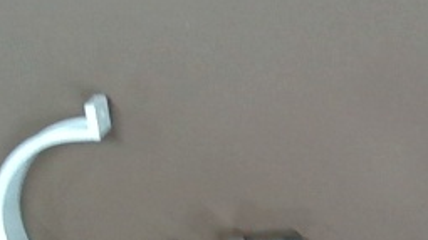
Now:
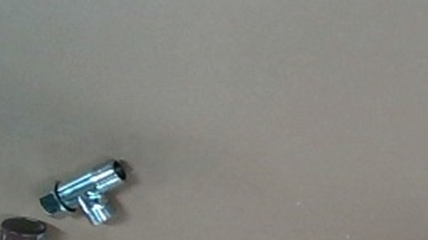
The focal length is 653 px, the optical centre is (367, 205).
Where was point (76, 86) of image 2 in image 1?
[293, 165]
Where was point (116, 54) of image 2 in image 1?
[340, 154]
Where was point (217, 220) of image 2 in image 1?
out of view
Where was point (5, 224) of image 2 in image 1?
out of view
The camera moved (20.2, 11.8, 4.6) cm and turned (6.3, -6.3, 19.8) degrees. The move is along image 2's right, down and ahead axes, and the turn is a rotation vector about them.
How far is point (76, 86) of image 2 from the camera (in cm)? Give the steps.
In image 1: (293, 165)
Lens distortion: small
Corrected for the turn = (293, 165) rotated by (-6.3, 6.3, -19.8) degrees = (367, 251)
Disparity in x = 367 − 76 = 291 px
Pixels from centre = 367 − 367 = 0 px
Depth = (focal length × move right − pixels from centre × move ahead) ÷ disparity = (653 × 20.2 − 0 × 4.6) ÷ 291 = (13190.6 − 0) ÷ 291 = 13190.6 ÷ 291 = 45.3 cm
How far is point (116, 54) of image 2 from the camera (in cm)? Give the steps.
In image 1: (340, 154)
Lens distortion: small
Corrected for the turn = (340, 154) rotated by (-6.3, 6.3, -19.8) degrees = (407, 224)
Disparity in x = 407 − 116 = 291 px
Pixels from centre = 407 − 367 = 40 px
Depth = (focal length × move right − pixels from centre × move ahead) ÷ disparity = (653 × 20.2 − 40 × 4.6) ÷ 291 = (13190.6 − 184) ÷ 291 = 13006.6 ÷ 291 = 44.7 cm
